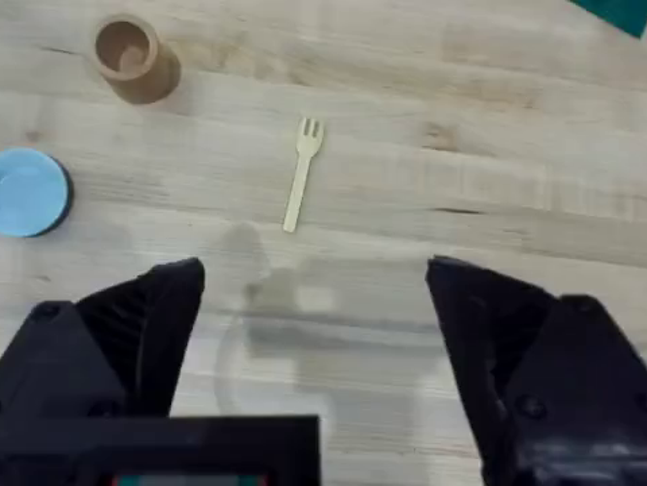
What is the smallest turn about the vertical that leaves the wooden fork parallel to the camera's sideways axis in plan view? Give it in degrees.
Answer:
~81 degrees
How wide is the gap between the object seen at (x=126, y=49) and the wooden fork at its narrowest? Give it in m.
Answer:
~0.118 metres
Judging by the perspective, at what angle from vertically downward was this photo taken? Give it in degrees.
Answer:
~8 degrees
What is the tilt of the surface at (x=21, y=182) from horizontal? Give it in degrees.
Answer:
~0 degrees
